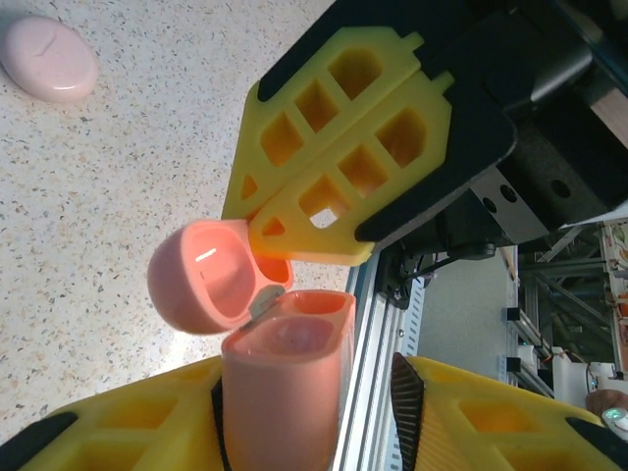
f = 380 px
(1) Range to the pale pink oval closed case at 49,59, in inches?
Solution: 8.6
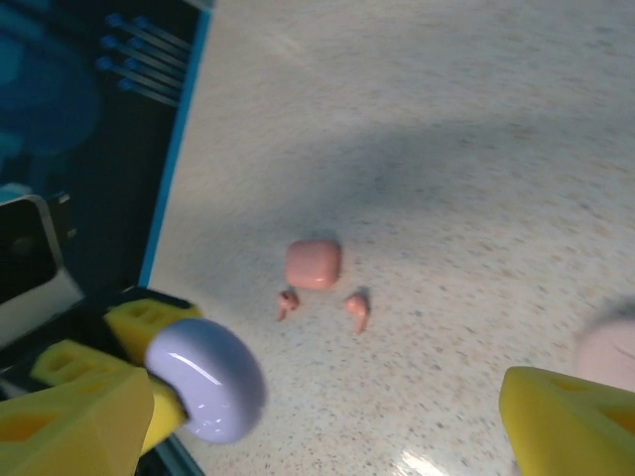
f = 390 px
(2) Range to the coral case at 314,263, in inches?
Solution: 13.5
